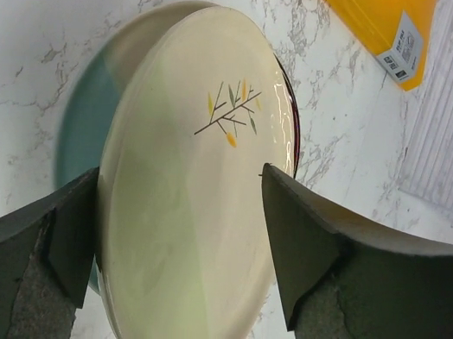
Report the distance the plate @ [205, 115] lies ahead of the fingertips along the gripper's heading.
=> Something like 40 mm.
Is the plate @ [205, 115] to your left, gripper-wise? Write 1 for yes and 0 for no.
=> 0
